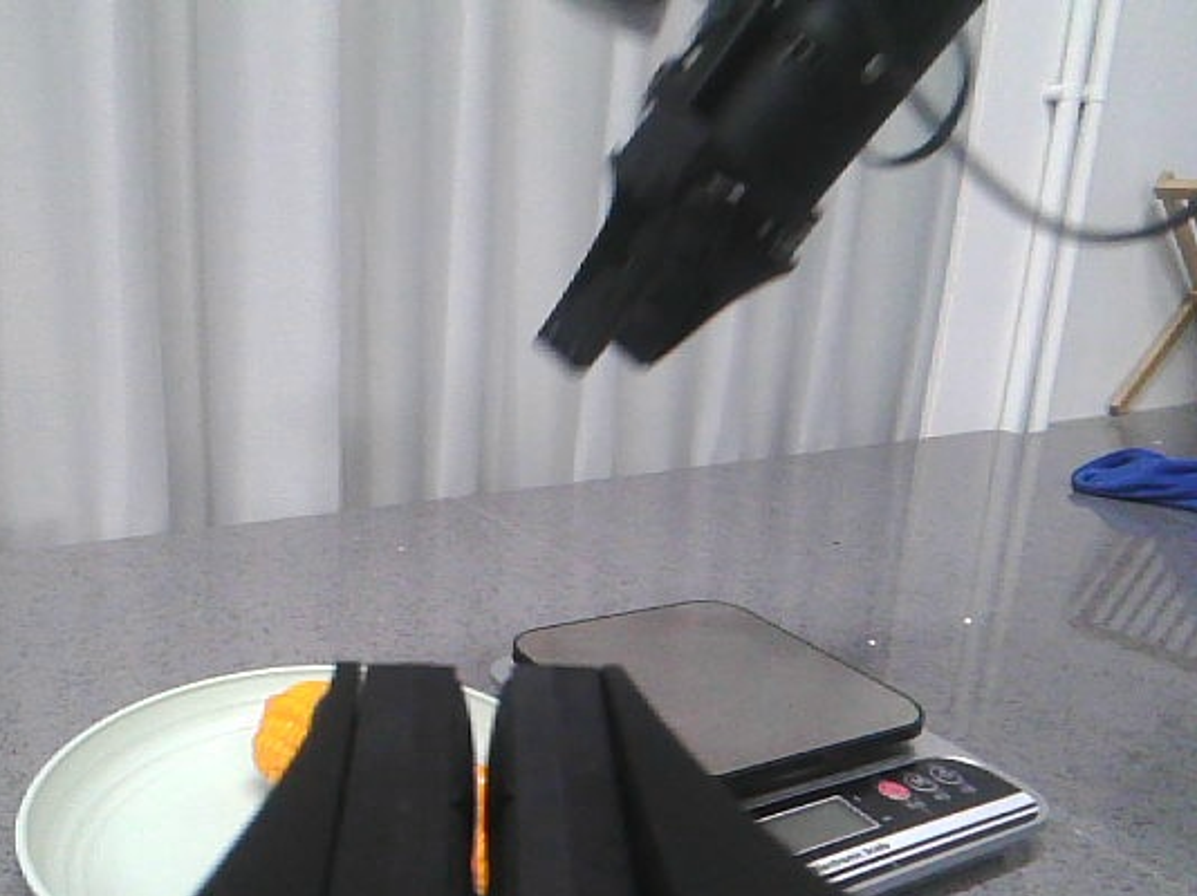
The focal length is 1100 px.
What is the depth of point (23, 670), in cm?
54.6
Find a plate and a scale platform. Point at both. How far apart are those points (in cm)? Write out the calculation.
Plate: pixel (128, 818), depth ~ 41.7 cm
Scale platform: pixel (826, 749), depth ~ 43.2 cm
Offset across the image ~ 26.9 cm
Depth offset = 43.2 - 41.7 = 1.5 cm
Distance = sqrt(offset across the image**2 + depth offset**2) = sqrt(26.9**2 + 1.5**2) = 26.9 cm
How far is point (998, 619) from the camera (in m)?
0.656
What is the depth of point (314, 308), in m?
0.771
